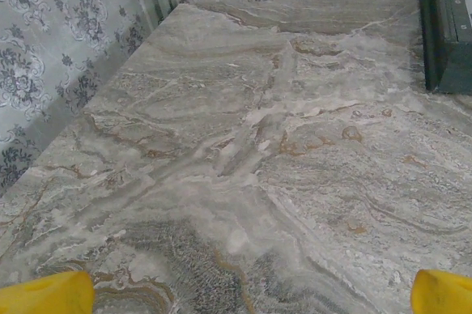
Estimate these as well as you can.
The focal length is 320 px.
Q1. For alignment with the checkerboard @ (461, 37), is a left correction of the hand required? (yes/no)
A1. no

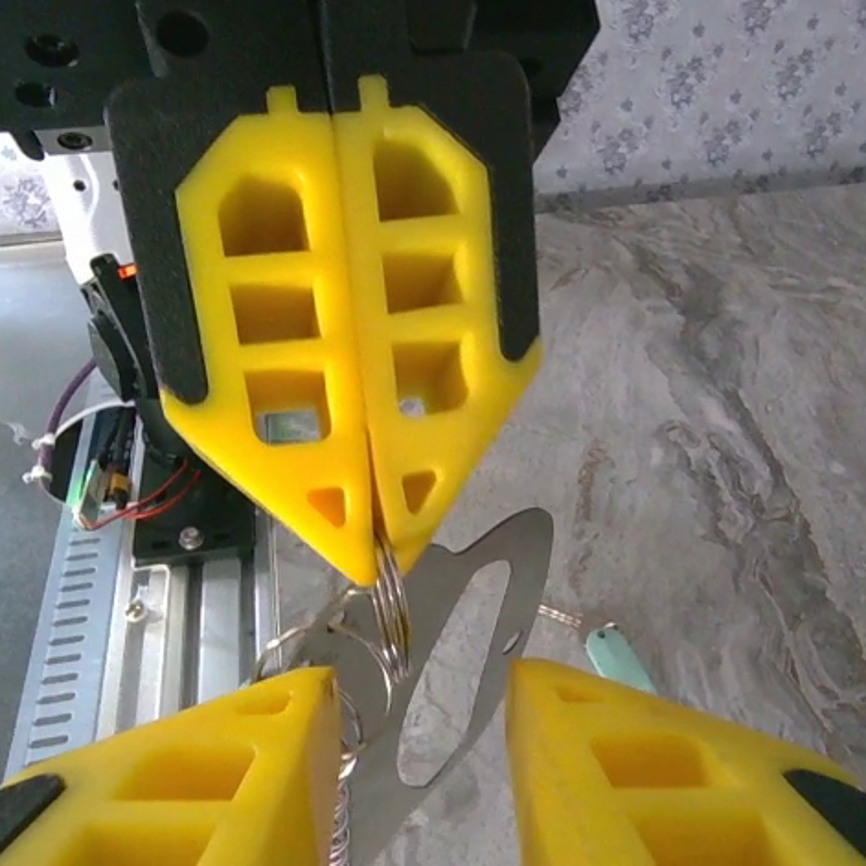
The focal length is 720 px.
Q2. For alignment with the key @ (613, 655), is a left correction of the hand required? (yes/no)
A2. no

